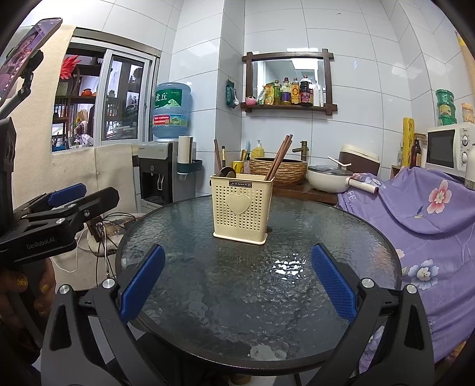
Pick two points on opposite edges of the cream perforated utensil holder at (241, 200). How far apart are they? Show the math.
True size: about 13.3 cm
Edge pixels: (213, 205), (268, 210)
Size in pixels = sqrt((268 - 213)^2 + (210 - 205)^2) = 55 px
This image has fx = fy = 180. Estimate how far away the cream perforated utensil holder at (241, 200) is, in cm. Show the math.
Distance = focal length * true size / size in pixels = 180 * 13.3 / 55 = 43.5 cm
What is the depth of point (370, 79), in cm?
94.6
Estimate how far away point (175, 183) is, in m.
1.13
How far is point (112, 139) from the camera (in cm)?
101.6
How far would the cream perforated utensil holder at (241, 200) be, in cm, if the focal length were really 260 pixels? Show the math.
Distance = focal length * true size / size in pixels = 260 * 13.3 / 55 = 62.9 cm
